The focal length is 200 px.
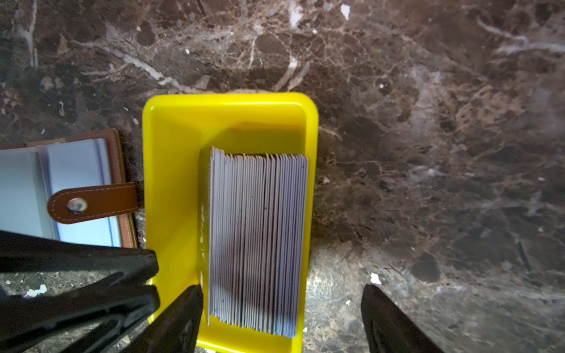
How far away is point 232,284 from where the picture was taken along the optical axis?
0.339 feet

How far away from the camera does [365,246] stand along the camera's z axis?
0.427 ft

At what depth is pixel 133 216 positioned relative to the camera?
0.168m

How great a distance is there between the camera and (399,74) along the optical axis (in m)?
0.117

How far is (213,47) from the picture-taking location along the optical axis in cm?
14.1

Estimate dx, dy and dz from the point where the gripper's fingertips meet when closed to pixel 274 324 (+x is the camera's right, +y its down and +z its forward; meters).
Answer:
(-0.002, 0.016, 0.005)

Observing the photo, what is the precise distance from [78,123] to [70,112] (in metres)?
0.012

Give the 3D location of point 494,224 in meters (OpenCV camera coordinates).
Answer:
(0.123, 0.022, 0.114)

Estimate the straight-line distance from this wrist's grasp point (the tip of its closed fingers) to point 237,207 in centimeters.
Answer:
4.4

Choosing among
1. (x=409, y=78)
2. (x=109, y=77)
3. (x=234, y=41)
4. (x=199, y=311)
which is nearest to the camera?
(x=199, y=311)

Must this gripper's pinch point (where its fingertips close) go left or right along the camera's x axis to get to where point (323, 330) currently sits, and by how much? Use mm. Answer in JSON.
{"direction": "right", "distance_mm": 32}

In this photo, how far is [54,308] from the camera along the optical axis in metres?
0.068

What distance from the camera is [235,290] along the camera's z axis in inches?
4.06

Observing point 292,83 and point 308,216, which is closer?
point 308,216

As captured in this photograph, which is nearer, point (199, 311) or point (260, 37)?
point (199, 311)

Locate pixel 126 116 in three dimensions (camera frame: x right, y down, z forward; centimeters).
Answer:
(-12.6, -5.2, 16.2)

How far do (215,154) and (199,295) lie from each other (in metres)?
0.062

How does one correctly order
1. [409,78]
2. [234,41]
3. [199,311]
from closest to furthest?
[199,311]
[409,78]
[234,41]

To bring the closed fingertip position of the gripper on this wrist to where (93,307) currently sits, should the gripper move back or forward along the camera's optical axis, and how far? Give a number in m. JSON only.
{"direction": "back", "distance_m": 0.020}

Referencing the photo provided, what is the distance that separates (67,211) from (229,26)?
6.19 inches

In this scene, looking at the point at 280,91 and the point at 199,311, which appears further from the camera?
the point at 280,91

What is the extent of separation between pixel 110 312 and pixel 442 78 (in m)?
0.195

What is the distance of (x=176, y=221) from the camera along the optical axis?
13.4 centimetres

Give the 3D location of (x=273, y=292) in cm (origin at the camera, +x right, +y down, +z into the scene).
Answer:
(-0.4, 5.1, 9.9)

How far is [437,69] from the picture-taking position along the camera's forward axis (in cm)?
11.3
